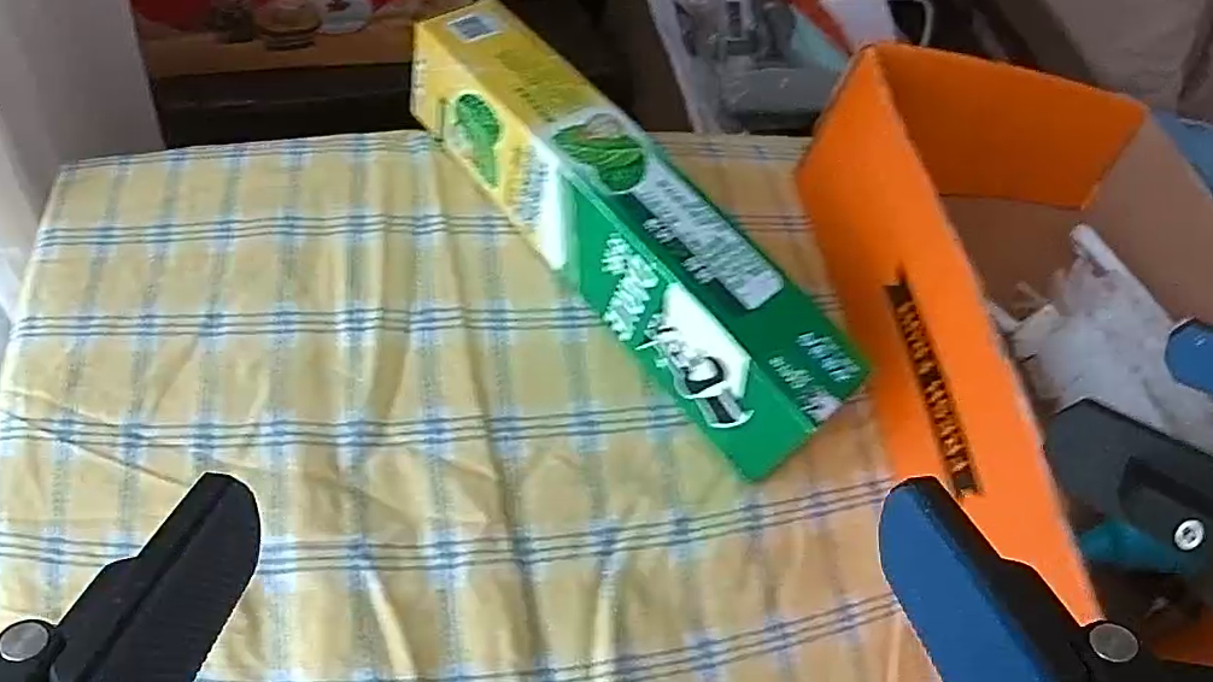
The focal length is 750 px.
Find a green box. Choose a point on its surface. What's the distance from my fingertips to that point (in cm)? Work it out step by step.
Where the fingertips would meet: pixel (564, 466), depth ≈ 13.1 cm
Green box: pixel (634, 244), depth ≈ 26.4 cm
Forward = object depth - fingertip depth = 26.4 - 13.1 = 13.3 cm
Right of the fingertips ≈ 2.5 cm
Down from the fingertips ≈ -4.5 cm
Total distance = √(forward² + right² + down²) = √(13.3² + 2.5² + (-4.5)²) = 14.3 cm
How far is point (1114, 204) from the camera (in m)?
0.393
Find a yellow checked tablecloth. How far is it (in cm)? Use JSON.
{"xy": [381, 412], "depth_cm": 26.6}
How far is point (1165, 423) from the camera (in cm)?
26.3
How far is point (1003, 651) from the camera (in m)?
0.067
